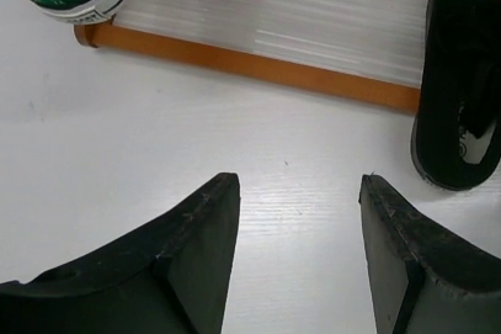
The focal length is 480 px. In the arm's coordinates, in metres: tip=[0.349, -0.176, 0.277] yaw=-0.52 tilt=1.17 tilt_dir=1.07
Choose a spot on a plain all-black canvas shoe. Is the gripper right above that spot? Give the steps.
Plain all-black canvas shoe: at (479, 36)
Going straight down, the gripper lands at: (326, 235)
Gap right in the picture: about 0.111 m
Gap up in the picture: about 0.129 m
Picture right, in the arm's axes = (cos(yaw), sin(yaw)) = (cos(-0.52), sin(-0.52)) = (0.868, -0.497)
Picture up, in the arm's axes = (-sin(yaw), cos(yaw)) = (0.497, 0.868)
Move = gap right * picture right + gap up * picture up = 0.111 * (0.868, -0.497) + 0.129 * (0.497, 0.868) = (0.160, 0.057) m
Target = tip + move = (0.349, -0.176) + (0.160, 0.057) = (0.509, -0.119) m
Distance to move = sqrt(0.160^2 + 0.057^2) = 0.170 m
Lined up (within 0.02 m)? 0.170 >= 0.02, so no
